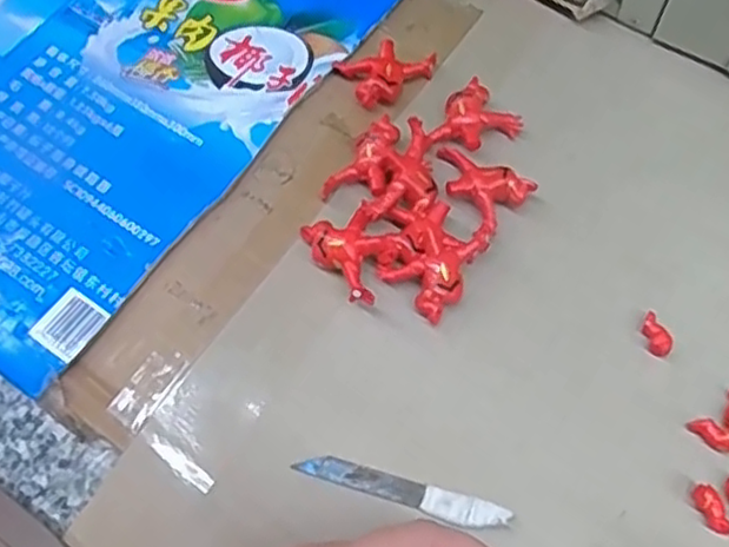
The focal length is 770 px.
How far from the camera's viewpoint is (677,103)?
1.237ft

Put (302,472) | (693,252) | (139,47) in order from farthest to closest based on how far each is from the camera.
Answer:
(139,47)
(693,252)
(302,472)

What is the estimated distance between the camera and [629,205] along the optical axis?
35.1 cm

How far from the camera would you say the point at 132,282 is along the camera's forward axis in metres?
0.34

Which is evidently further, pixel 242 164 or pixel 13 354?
pixel 242 164

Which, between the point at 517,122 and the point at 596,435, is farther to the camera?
the point at 517,122

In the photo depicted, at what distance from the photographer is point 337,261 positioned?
1.067 ft

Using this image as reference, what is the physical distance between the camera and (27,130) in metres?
0.37

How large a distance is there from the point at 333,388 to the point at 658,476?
0.13 metres

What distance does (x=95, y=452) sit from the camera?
311 mm

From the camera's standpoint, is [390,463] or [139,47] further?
[139,47]

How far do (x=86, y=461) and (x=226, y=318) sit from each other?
0.08 meters

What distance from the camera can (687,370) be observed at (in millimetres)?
313

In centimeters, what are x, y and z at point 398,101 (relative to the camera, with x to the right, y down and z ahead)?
(1.7, -8.4, 37.6)

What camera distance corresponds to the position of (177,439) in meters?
0.31

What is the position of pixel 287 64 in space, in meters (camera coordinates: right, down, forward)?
(-0.038, -0.104, 0.384)

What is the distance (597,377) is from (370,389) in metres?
0.09

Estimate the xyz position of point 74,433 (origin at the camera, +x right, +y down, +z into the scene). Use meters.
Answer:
(-0.118, 0.065, 0.313)

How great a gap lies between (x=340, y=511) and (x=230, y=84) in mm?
212

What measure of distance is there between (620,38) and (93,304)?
287 mm

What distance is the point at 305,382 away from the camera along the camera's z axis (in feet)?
1.03

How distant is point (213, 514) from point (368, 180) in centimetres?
15.6

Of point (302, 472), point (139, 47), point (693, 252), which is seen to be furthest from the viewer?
point (139, 47)
